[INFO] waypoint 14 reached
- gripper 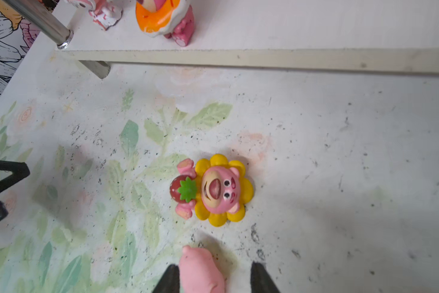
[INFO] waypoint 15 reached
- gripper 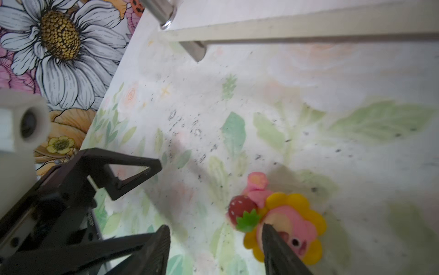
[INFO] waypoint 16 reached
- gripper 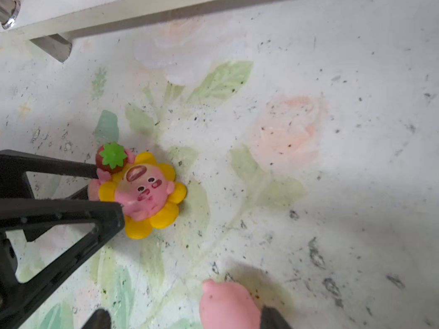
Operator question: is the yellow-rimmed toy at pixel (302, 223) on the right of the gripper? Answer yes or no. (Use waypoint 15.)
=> Yes.
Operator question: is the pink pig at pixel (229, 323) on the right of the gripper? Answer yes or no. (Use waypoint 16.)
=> Yes.
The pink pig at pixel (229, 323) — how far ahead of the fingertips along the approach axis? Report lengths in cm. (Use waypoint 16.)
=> 2.7 centimetres.
